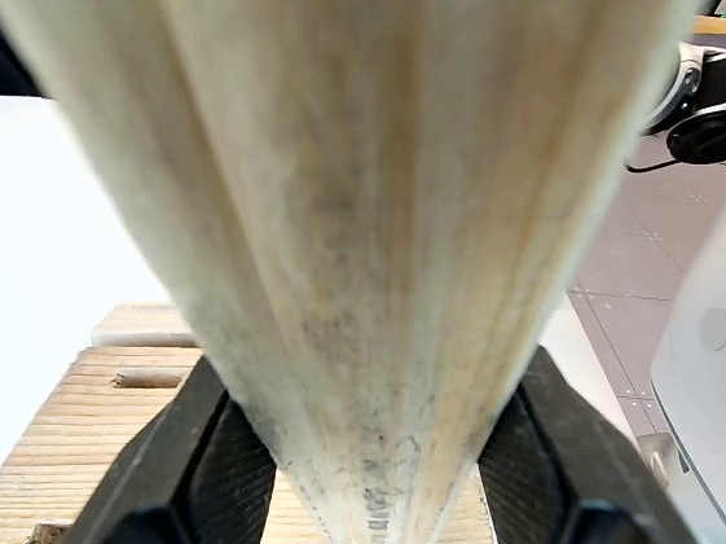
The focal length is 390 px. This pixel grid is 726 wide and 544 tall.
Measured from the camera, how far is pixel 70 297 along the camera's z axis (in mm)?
312

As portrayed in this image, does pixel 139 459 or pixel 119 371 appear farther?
pixel 119 371

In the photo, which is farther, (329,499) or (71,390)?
(71,390)

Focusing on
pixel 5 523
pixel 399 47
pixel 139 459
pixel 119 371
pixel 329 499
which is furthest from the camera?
pixel 119 371

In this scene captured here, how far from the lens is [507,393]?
0.062 m

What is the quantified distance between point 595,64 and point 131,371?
10.70 inches

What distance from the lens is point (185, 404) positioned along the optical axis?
6.1cm

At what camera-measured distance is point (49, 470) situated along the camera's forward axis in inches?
7.33

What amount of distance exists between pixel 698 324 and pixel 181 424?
0.272 m

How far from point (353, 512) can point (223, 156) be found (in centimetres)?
7.8

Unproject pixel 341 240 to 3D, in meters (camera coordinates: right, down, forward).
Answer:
(-0.002, -0.003, 0.042)

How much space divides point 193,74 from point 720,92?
41.5 cm

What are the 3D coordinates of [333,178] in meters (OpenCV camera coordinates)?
(-0.003, -0.009, 0.038)

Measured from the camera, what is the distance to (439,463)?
0.070 meters

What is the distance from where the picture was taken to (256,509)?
0.069 m

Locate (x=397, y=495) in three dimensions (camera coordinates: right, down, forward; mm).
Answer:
(7, 45, 75)

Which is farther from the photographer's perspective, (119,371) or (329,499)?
(119,371)

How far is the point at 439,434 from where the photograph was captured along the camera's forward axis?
0.208 feet

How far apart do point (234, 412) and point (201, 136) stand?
0.141ft

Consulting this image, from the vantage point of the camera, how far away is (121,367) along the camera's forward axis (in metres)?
0.240

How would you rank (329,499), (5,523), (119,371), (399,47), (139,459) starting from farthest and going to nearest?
(119,371) → (5,523) → (329,499) → (139,459) → (399,47)

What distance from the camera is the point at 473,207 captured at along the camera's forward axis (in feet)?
0.131

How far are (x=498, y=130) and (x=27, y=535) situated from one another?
0.242 m
